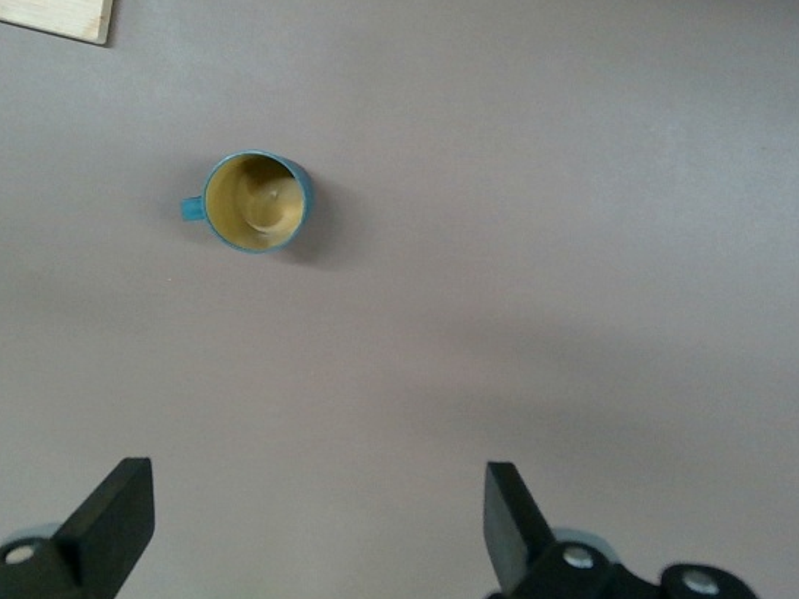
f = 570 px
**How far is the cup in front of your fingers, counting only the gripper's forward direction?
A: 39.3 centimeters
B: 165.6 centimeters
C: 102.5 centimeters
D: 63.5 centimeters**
A

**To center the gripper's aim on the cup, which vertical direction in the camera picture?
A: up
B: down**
A

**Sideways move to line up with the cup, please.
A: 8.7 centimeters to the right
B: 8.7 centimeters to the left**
B

